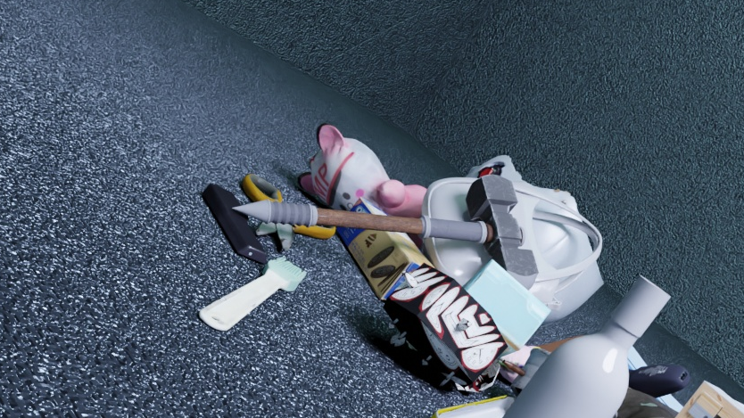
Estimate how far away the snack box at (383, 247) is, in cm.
97.1
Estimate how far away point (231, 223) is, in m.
0.776
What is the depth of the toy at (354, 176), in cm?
110.8
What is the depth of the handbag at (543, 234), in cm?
100.0
